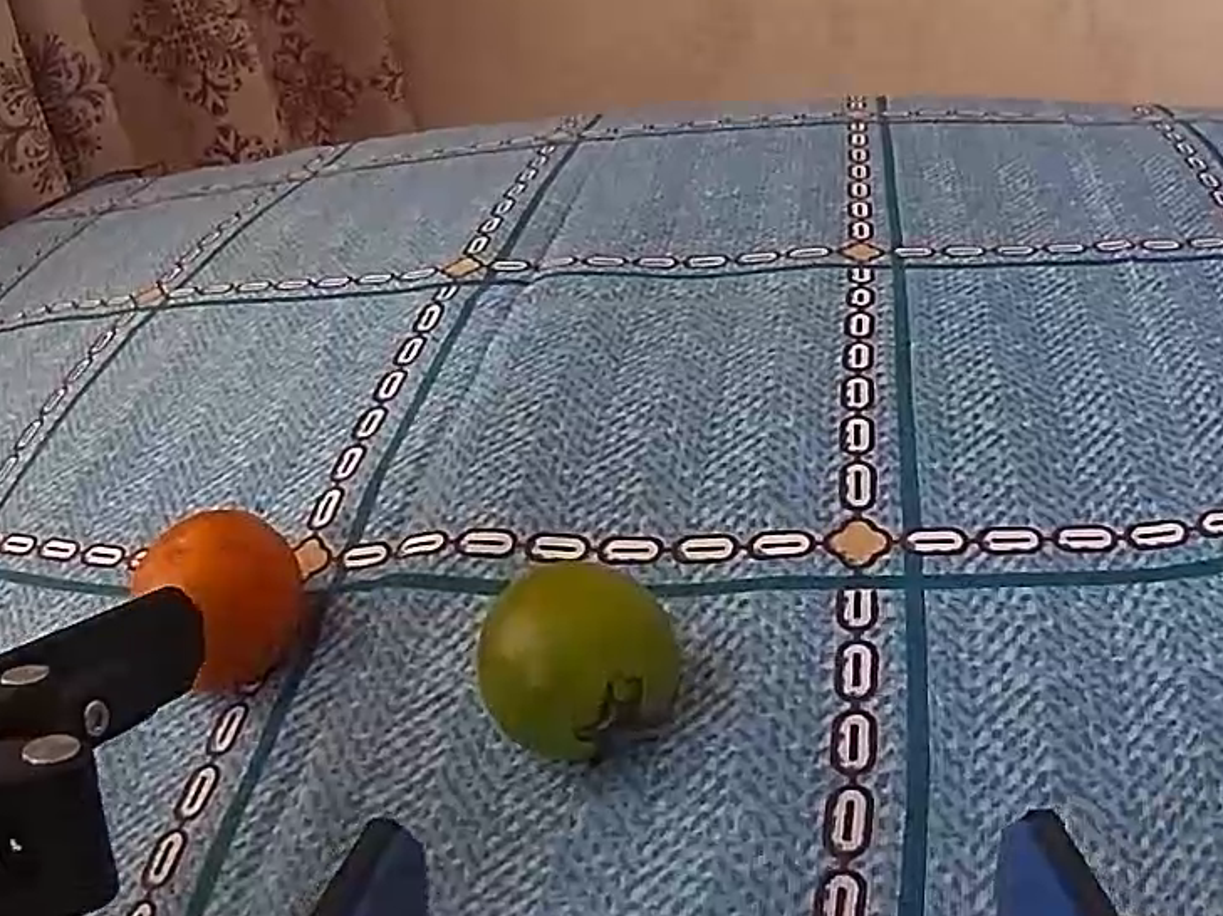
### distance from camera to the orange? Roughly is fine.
19 centimetres.

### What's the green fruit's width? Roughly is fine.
4 centimetres.

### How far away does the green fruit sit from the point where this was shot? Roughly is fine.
17 centimetres.

